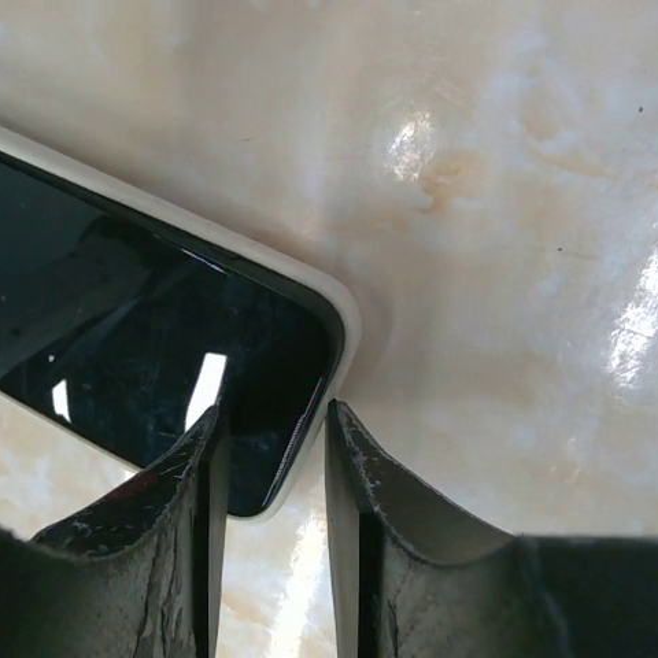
Horizontally, the phone at (x=81, y=294) is offset from the gripper to the left.
The phone at (x=81, y=294) appears at a camera distance of 154mm.
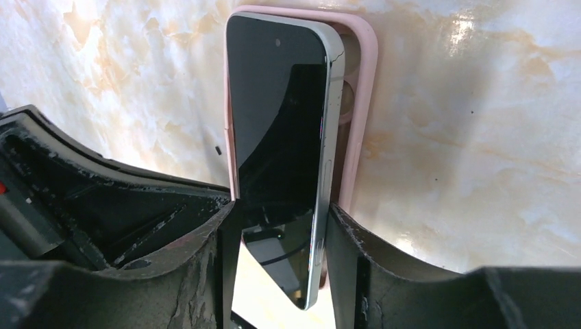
Horizontally, the pink case at (x=347, y=23) is offset from the gripper to the right.
The pink case at (x=347, y=23) appears at a camera distance of 115mm.
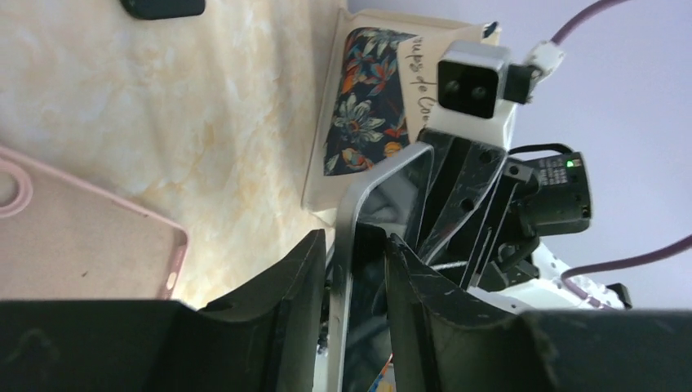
Horizontally, the pink case at (x=90, y=247) is offset from the gripper to the left.
The pink case at (x=90, y=247) appears at a camera distance of 195mm.
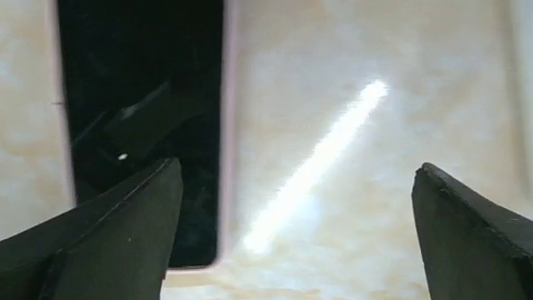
Horizontally, the phone at (x=141, y=13) is offset from the gripper to the left.
The phone at (x=141, y=13) appears at a camera distance of 198mm.
